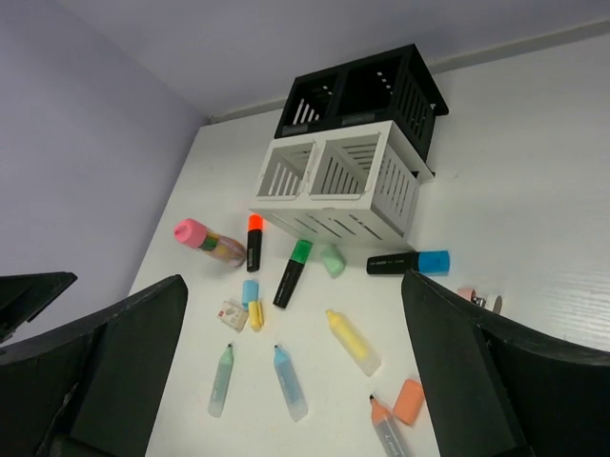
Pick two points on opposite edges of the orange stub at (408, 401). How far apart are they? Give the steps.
Real size: about 2.4 cm
Endpoints: (398, 397), (421, 406)
Size in pixels = sqrt((421 - 398)^2 + (406 - 397)^2) = 25 px
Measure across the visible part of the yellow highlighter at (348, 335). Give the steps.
Real size: about 10.0 cm
Endpoints: (328, 309), (376, 370)
Size in pixels = sqrt((376 - 328)^2 + (370 - 309)^2) = 78 px
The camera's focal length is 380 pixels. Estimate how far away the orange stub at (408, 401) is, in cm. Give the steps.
Depth = focal length * real size / size in pixels = 380 * 2.4 / 25 = 36.5 cm
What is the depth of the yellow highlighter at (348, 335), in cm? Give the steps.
Depth = focal length * real size / size in pixels = 380 * 10.0 / 78 = 48.7 cm
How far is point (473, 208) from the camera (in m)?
0.45
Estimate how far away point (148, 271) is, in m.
0.84
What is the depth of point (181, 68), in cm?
83.4
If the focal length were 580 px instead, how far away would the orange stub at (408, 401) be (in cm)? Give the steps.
Depth = focal length * real size / size in pixels = 580 * 2.4 / 25 = 55.7 cm
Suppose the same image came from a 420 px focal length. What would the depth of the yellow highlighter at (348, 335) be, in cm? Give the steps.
Depth = focal length * real size / size in pixels = 420 * 10.0 / 78 = 53.8 cm
